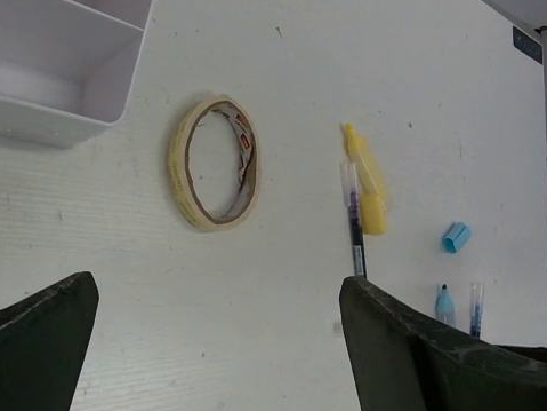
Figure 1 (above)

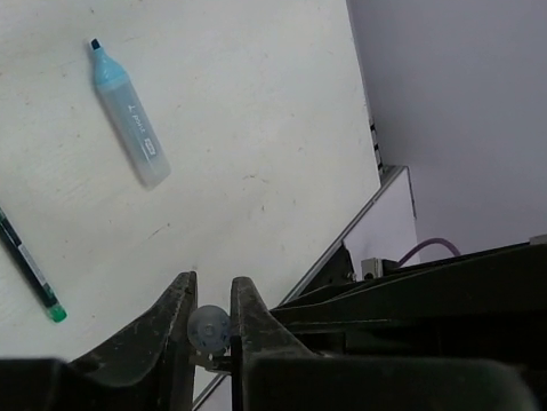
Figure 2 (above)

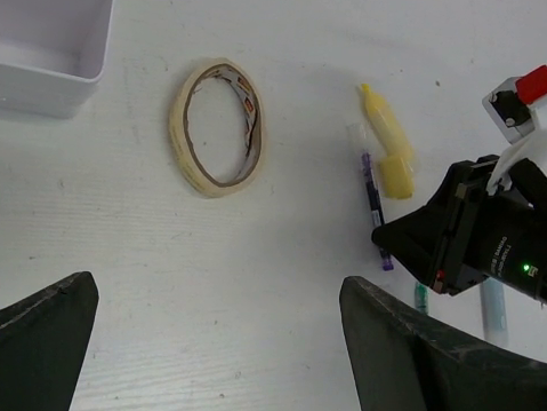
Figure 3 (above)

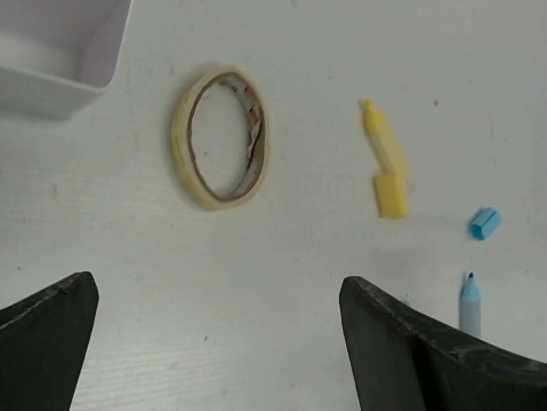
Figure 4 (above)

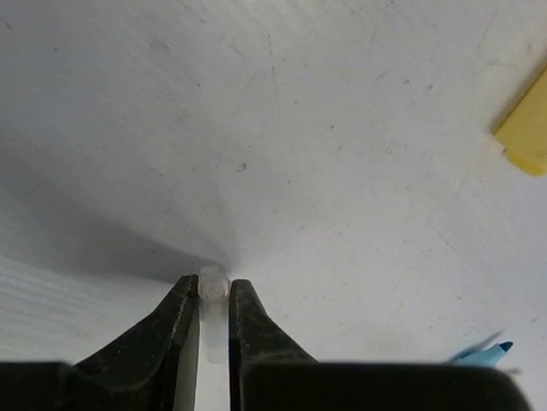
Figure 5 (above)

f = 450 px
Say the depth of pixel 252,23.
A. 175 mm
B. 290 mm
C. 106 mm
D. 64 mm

C

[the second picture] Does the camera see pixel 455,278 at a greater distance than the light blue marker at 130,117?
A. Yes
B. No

B

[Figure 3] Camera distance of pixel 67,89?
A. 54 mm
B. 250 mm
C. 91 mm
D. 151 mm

B

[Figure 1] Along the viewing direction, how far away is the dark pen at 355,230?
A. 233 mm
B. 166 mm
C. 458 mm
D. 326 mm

C

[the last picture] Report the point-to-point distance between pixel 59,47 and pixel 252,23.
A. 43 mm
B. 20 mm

A

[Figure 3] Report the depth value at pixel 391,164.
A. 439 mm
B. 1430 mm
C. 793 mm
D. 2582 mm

A

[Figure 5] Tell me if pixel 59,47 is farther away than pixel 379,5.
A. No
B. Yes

A

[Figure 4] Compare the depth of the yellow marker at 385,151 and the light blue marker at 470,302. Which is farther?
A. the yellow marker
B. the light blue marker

B

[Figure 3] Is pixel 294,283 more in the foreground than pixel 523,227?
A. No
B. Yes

A

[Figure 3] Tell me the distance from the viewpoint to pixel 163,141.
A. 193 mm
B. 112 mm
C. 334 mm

C

